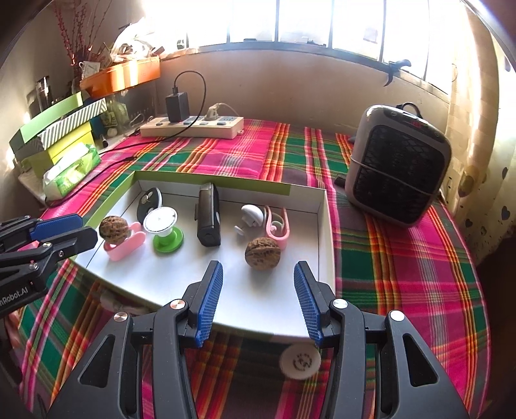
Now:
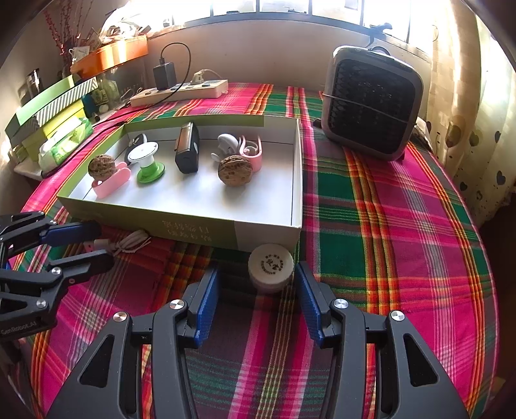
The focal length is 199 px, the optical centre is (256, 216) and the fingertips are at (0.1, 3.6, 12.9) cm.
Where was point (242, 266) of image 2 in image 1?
[271, 357]
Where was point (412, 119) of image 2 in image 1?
[436, 190]
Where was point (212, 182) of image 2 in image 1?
[237, 262]
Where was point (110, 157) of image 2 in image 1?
[123, 221]
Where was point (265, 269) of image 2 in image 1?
[296, 366]
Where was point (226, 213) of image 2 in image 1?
[254, 301]
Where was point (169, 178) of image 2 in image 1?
[189, 250]
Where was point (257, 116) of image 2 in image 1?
[281, 178]
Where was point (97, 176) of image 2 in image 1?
[110, 241]
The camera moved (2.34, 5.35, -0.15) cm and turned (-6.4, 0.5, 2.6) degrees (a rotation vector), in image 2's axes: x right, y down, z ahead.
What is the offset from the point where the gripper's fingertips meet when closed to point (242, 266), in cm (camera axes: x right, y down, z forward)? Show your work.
Match in image 1: (271, 357)
Lens distortion: too large to triangulate
Estimated depth ~ 13.0 cm
Right of the camera ~ -1.0 cm
Down from the camera ~ 3.4 cm
From the fingertips = (right, down, depth) - fingertips = (-1.0, 3.4, 13.0) - (0.1, 3.6, 12.9) = (-1.1, -0.2, 0.1) cm
Would the fingertips close on that exact spot? yes
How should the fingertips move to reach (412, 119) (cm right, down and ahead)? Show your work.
Match in image 1: (436, 190)
Lens distortion: too large to triangulate
Estimated depth ~ 14.7 cm
Right of the camera ~ 17.0 cm
Down from the camera ~ -10.6 cm
From the fingertips = (right, down, depth) - fingertips = (17.0, -10.6, 14.7) - (0.1, 3.6, 12.9) = (16.9, -14.2, 1.8) cm
Would the fingertips close on that exact spot? no
